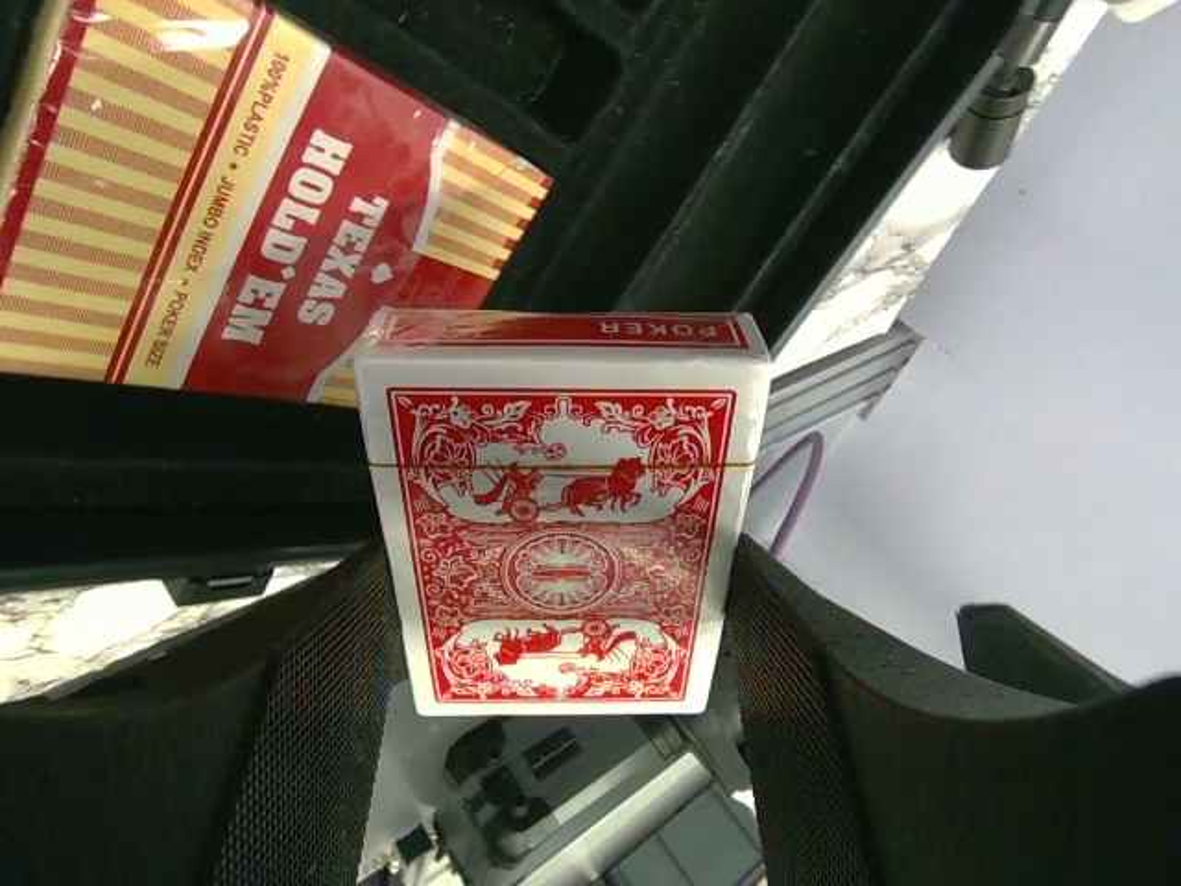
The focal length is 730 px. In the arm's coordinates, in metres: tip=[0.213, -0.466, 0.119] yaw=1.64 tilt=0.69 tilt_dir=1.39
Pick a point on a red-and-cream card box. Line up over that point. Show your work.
Red-and-cream card box: at (563, 456)
Where the gripper would land: (563, 543)
Error right in the picture ≈ 0.001 m
Error up in the picture ≈ 0.037 m
Picture right, in the arm's axes = (cos(yaw), sin(yaw)) = (cos(1.64), sin(1.64)) = (-0.069, 0.998)
Picture up, in the arm's axes = (-sin(yaw), cos(yaw)) = (-0.998, -0.069)
Move = error right × picture right + error up × picture up = 0.001 × (-0.069, 0.998) + 0.037 × (-0.998, -0.069) = (-0.037, -0.002) m
Target = tip + move = (0.213, -0.466) + (-0.037, -0.002) = (0.176, -0.468) m
Distance to move = √((-0.037)² + (-0.002)²) = 0.037 m
Lined up before moving (within 0.02 m)? 0.037 ≥ 0.02, so no
